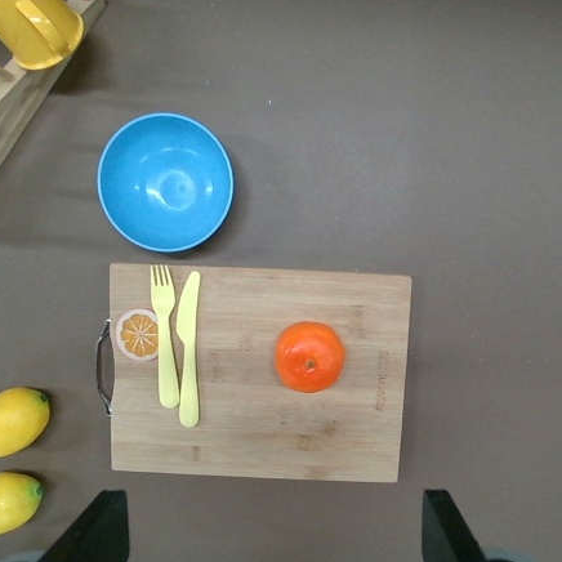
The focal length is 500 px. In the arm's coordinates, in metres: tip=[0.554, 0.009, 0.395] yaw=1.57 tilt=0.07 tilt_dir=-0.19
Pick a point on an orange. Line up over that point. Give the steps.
Orange: pixel (308, 346)
Where the gripper would land: (303, 314)
Gap right in the picture ≈ 0.005 m
Gap up in the picture ≈ -0.023 m
Picture right, in the arm's axes = (cos(yaw), sin(yaw)) = (cos(1.57), sin(1.57)) = (0.001, 1.000)
Picture up, in the arm's axes = (-sin(yaw), cos(yaw)) = (-1.000, 0.001)
Move = gap right · picture right + gap up · picture up = 0.005 · (0.001, 1.000) + (-0.023) · (-1.000, 0.001) = (0.023, 0.005) m
Goal = tip + move = (0.554, 0.009) + (0.023, 0.005) = (0.577, 0.014) m
Length of the move = √(0.023² + 0.005²) = 0.024 m
Lined up before the move (within 0.02 m)? 0.024 ≥ 0.02, so no
